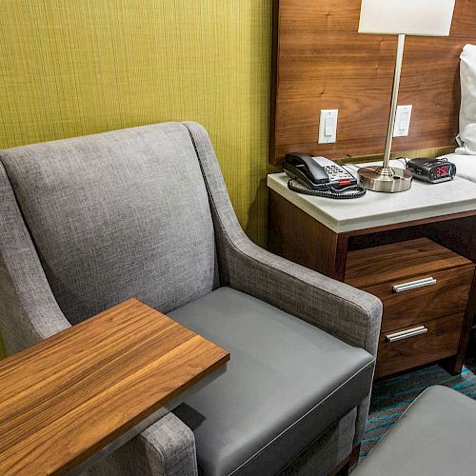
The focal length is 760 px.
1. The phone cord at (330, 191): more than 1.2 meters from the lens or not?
yes
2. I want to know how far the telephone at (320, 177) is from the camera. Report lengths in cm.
196.1 centimeters
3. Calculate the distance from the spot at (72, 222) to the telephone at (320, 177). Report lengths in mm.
655 millimeters
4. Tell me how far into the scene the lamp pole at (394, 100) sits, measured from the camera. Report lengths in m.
1.954 meters
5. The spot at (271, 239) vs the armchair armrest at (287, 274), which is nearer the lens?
the armchair armrest at (287, 274)
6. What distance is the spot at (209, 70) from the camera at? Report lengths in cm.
200.0 centimeters
